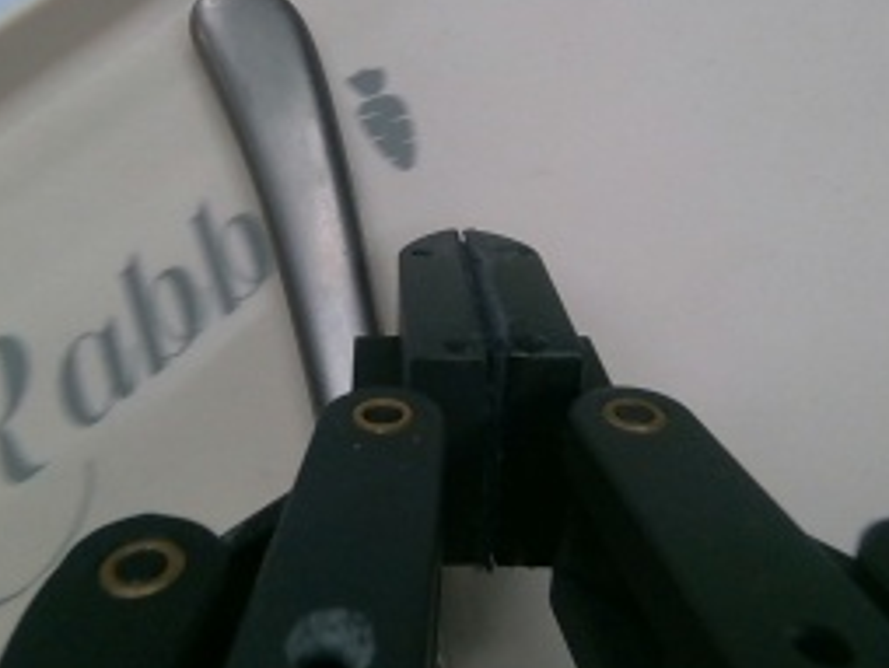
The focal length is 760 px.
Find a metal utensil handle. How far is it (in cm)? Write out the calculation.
Location: (253, 43)
Opposite edges: (260, 199), (344, 172)
Span in the image = sqrt((344 - 260)^2 + (199 - 172)^2) = 88 px
Physical span ≈ 1.3 cm
Depth = focal length * physical span / span in the image = 760 * 1.3 / 88 = 11.2 cm
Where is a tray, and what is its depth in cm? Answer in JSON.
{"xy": [757, 85], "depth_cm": 13.3}
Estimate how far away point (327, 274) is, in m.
0.10
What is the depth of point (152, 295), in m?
0.11
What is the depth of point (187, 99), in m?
0.13
